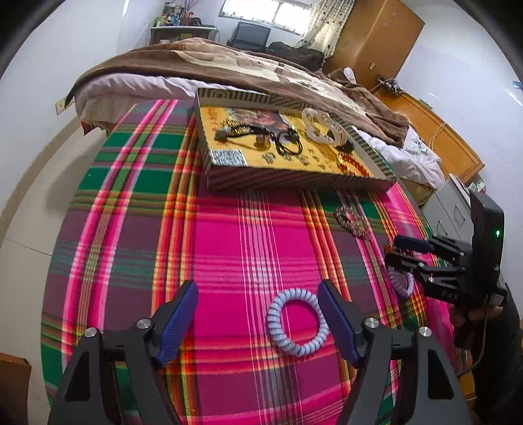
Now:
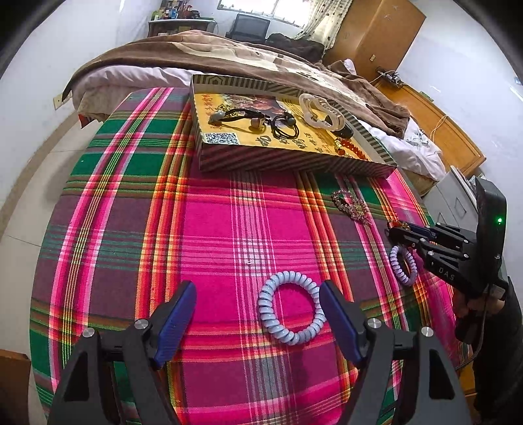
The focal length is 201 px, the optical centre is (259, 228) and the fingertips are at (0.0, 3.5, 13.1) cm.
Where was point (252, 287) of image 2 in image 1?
[261, 304]
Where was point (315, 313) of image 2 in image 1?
[319, 327]
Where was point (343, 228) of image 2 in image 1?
[345, 244]
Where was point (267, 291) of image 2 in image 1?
[275, 308]
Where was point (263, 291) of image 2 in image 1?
[272, 308]
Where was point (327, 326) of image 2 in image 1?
[330, 337]
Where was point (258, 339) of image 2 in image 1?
[267, 351]
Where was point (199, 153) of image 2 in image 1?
[207, 173]
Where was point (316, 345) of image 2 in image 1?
[320, 356]
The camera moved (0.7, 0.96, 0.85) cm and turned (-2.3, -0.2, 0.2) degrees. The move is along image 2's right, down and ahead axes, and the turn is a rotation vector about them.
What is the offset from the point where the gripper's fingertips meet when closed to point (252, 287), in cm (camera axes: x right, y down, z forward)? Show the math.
Same point in image 1: (261, 304)
Lens distortion: small
With the camera's turn undone = (261, 304) rotated by (2.3, 0.2, -0.2) degrees = (262, 295)
Shift in x = 262 - 252 = 10 px
Pixels from centre = 262 - 259 = 3 px
Depth = (focal length * move right - pixels from centre * move ahead) / shift = (201 * 0.7 - 3 * 0.85) / 10 = (140.7 - 2.55) / 10 = 138.15 / 10 = 13.8 cm
Right of the camera = (x - centre x) * depth / focal length = (252 - 259) * 13.8 / 201 = -0.5 cm
Down from the camera = (y - centre y) * depth / focal length = (287 - 228) * 13.8 / 201 = 4.1 cm
Offset = (right, down, depth) - fingertips = (-0.5, 4.1, 13.8) - (0.0, 3.5, 13.1) = (-0.5, 0.6, 0.7) cm
Would closing now pinch that exact spot? maybe
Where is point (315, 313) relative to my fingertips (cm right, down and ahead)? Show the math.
Same point in image 1: (319, 327)
Lens distortion: too large to triangulate
Depth ≈ 14.2 cm
Right of the camera ≈ 4.3 cm
Down from the camera ≈ 6.6 cm
Offset = (right, down, depth) - fingertips = (4.3, 6.6, 14.2) - (0.0, 3.5, 13.1) = (4.3, 3.1, 1.1) cm
Would closing now pinch that exact spot? no
